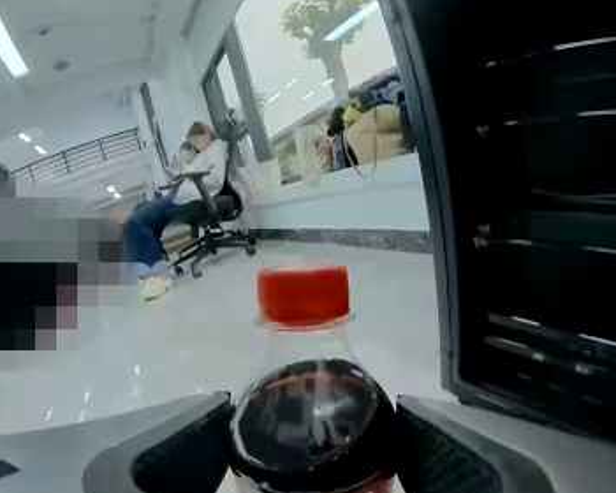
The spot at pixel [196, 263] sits 178.3 cm from the camera.
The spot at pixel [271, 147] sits 223.9 cm from the camera.
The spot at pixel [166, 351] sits 79.5 cm from the camera.
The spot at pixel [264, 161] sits 228.2 cm from the camera.
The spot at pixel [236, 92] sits 224.4 cm from the camera.
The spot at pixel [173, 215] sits 158.7 cm from the camera.
